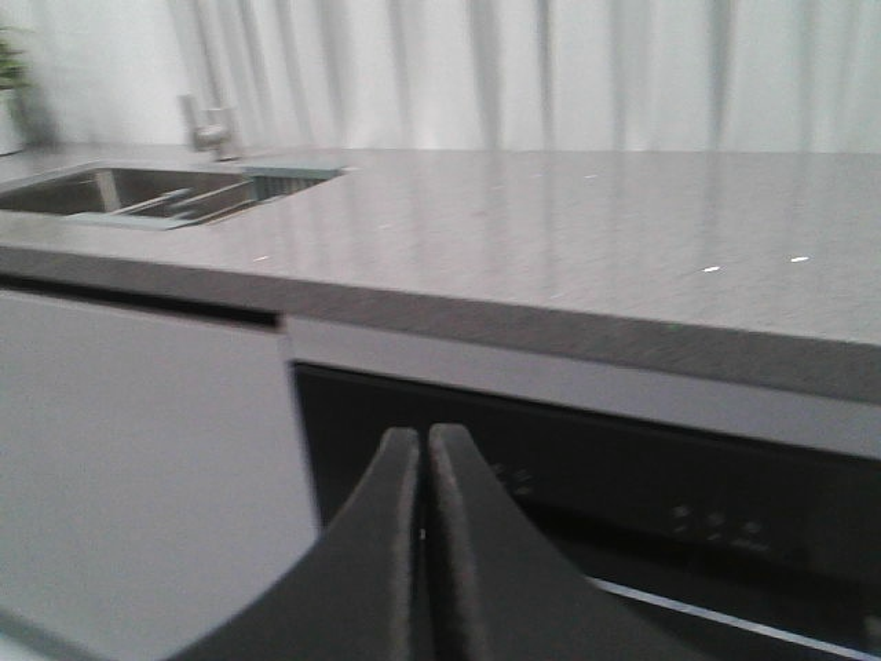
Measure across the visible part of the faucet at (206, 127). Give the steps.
True size ≈ 9.2 cm
Edge pixels: (188, 131), (233, 122)
Apparent size = √((233 − 188)² + (131 − 122)²) = 46 px
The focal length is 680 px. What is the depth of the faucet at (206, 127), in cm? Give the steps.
Depth = focal length × true size ÷ apparent size = 680 × 9.2 ÷ 46 = 136.0 cm
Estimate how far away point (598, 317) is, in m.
0.516
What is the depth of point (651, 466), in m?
0.544
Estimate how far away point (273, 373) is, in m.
0.718
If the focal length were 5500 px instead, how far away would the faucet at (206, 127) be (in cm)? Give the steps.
Depth = focal length × true size ÷ apparent size = 5500 × 9.2 ÷ 46 = 1100.0 cm
